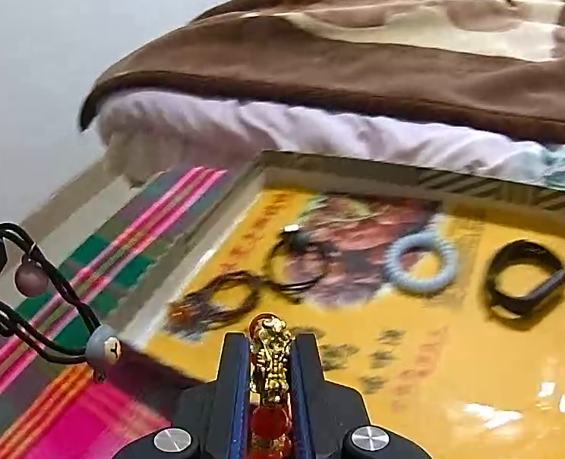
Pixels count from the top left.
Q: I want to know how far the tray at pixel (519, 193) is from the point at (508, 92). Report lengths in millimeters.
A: Approximately 353 millimetres.
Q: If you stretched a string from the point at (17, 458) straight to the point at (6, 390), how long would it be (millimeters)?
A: Close to 67 millimetres.
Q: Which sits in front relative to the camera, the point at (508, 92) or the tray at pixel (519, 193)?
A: The tray at pixel (519, 193) is closest.
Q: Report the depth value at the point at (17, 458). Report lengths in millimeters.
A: Estimated at 258 millimetres.
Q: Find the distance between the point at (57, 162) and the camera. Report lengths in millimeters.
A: Close to 1411 millimetres.
